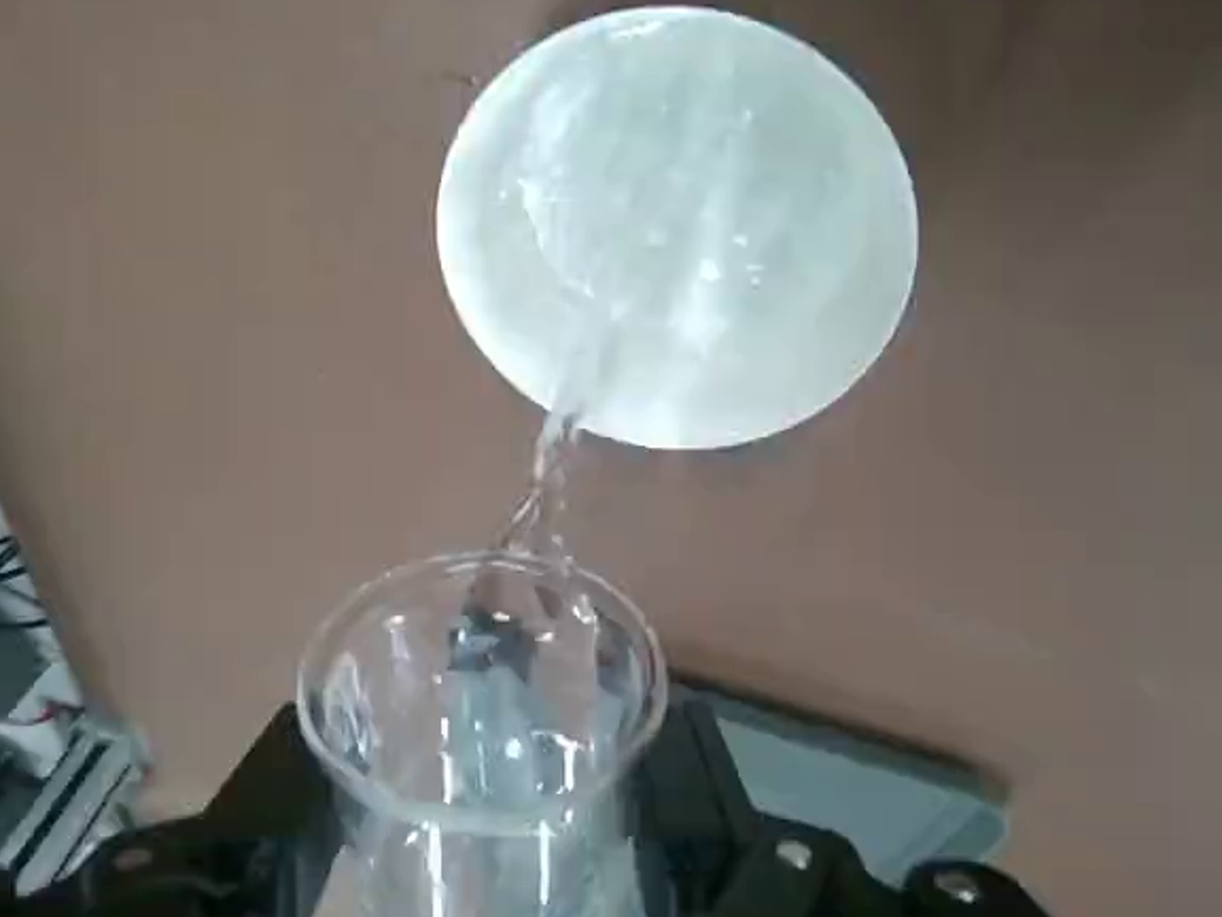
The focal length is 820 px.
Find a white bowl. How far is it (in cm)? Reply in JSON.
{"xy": [677, 164], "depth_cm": 21.5}
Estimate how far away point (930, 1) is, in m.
0.190
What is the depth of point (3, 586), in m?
0.517
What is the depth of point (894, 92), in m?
0.205
